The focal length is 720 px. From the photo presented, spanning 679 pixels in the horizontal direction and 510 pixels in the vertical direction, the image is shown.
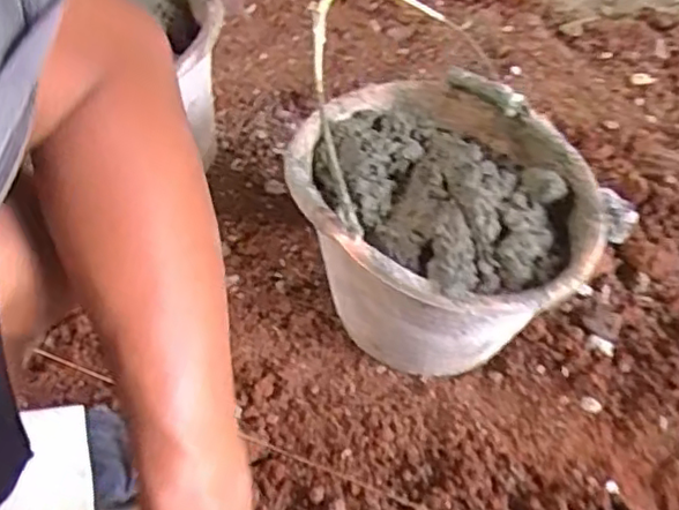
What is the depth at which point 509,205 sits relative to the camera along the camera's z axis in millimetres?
646

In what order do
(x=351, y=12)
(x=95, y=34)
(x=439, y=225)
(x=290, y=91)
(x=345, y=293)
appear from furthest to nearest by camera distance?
(x=351, y=12) → (x=290, y=91) → (x=345, y=293) → (x=439, y=225) → (x=95, y=34)

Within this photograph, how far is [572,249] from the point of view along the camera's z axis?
0.60 metres

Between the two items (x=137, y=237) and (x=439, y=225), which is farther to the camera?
(x=439, y=225)

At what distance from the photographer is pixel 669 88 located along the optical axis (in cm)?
109.2

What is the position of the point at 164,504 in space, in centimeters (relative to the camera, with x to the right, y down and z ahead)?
(-7.3, 10.5, 30.3)

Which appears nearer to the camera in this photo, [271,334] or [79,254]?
[79,254]

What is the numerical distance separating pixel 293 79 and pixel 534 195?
58.1 centimetres

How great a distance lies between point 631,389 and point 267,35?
2.764 feet

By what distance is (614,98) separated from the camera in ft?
3.53

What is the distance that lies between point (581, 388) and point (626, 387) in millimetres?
46

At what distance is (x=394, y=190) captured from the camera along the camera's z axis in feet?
2.23

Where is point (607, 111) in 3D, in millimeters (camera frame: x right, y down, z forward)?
(391, -209, 1041)

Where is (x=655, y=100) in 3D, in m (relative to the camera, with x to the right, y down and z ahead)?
(0.480, -0.234, 1.083)

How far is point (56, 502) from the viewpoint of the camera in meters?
0.60

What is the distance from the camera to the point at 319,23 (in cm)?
58.2

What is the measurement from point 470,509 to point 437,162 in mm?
316

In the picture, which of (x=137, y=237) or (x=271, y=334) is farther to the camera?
(x=271, y=334)

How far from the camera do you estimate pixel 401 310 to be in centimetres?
63.1

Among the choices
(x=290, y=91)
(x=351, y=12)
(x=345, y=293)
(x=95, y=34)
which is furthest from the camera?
(x=351, y=12)

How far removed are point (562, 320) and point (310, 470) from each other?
1.063 ft

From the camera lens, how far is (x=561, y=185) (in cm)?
63.4

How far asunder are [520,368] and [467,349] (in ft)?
0.33
